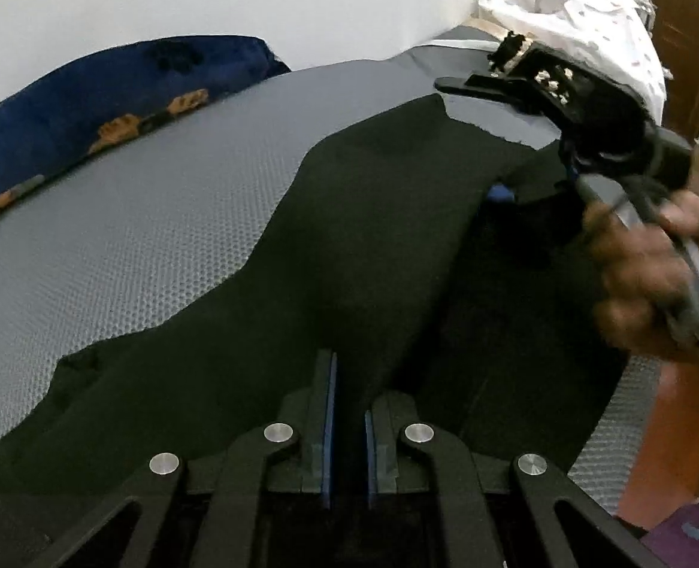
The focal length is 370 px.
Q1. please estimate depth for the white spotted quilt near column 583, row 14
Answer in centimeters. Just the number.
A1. 69.5

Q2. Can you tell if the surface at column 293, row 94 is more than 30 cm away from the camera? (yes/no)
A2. Yes

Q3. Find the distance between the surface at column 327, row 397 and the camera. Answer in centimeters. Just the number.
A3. 9.3

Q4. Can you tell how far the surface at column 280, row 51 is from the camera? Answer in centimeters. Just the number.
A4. 53.1

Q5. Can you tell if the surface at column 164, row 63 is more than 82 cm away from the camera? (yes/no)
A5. No

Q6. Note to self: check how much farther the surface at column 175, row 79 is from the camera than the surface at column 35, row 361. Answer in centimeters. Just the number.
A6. 18.3

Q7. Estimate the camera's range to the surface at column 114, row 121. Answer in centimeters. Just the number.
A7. 34.0

